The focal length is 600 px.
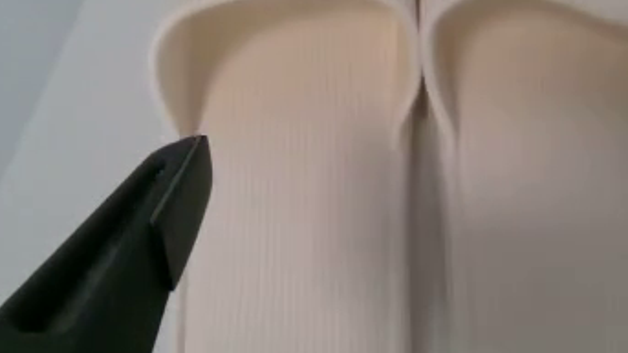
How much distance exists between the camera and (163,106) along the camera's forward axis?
21.6 centimetres

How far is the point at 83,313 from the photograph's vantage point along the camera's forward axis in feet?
0.266

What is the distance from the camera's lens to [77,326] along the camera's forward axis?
79 millimetres

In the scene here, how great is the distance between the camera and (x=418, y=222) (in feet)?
0.646

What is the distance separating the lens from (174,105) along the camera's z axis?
21.9 centimetres

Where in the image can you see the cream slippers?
[345, 224]
